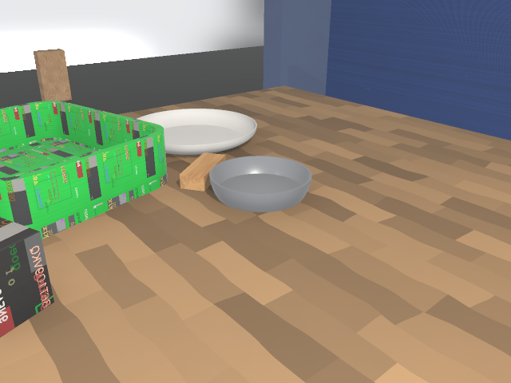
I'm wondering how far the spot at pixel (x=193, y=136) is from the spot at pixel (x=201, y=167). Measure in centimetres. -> 15
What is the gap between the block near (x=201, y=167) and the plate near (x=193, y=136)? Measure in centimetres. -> 1
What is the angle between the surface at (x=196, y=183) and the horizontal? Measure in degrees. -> 90
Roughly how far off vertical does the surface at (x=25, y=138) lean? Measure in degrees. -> 0
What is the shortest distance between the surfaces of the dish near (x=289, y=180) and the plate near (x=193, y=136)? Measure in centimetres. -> 6
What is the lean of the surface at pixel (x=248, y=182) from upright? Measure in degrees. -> 90
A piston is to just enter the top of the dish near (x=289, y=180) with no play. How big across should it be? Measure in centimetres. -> 10
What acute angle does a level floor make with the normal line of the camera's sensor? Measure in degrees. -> 24
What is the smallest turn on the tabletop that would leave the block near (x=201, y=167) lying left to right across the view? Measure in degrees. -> 75
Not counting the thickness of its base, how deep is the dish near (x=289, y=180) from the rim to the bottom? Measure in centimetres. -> 2
